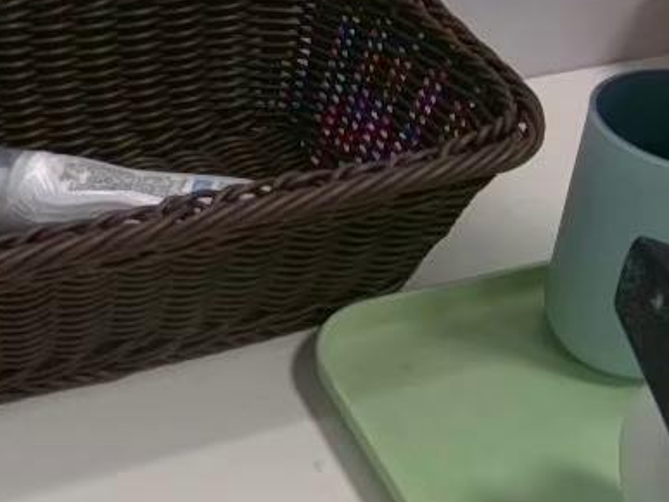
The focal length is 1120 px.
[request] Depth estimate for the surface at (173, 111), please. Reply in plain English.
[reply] Seen from the camera, the surface at (173, 111) lies at a depth of 551 millimetres.
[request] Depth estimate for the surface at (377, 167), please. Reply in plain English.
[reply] Seen from the camera, the surface at (377, 167) lies at a depth of 395 millimetres.
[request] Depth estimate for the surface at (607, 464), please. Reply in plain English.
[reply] Seen from the camera, the surface at (607, 464) lies at a depth of 428 millimetres.
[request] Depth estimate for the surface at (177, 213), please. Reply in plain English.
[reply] Seen from the camera, the surface at (177, 213) lies at a depth of 366 millimetres.
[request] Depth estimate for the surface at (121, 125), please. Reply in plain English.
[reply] Seen from the camera, the surface at (121, 125) lies at a depth of 539 millimetres.
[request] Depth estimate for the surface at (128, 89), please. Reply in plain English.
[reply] Seen from the camera, the surface at (128, 89) lies at a depth of 533 millimetres.
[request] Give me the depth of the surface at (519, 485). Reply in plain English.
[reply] Looking through the camera, the surface at (519, 485) is about 415 millimetres away.
